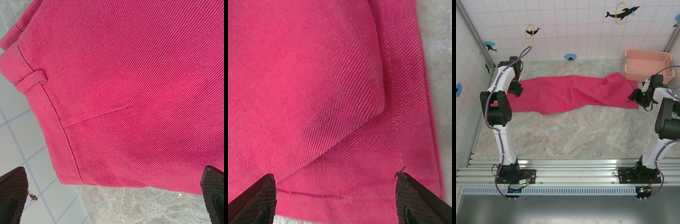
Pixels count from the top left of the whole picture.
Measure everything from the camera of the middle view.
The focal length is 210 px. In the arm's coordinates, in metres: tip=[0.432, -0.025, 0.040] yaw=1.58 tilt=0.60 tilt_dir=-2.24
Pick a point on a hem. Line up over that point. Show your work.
Hem: pixel (320, 199)
Spot straight below the gripper: (361, 163)
Error right in the picture ≈ -0.029 m
Error up in the picture ≈ -0.029 m
Picture right, in the arm's axes = (cos(yaw), sin(yaw)) = (cos(1.58), sin(1.58)) = (-0.009, 1.000)
Picture up, in the arm's axes = (-sin(yaw), cos(yaw)) = (-1.000, -0.009)
Move = error right · picture right + error up · picture up = -0.029 · (-0.009, 1.000) + (-0.029) · (-1.000, -0.009) = (0.029, -0.029) m
Target = tip + move = (0.432, -0.025) + (0.029, -0.029) = (0.461, -0.054) m
Distance to move = √(0.029² + (-0.029)²) = 0.041 m
Lined up to begin with (within 0.02 m)? 0.041 ≥ 0.02, so no
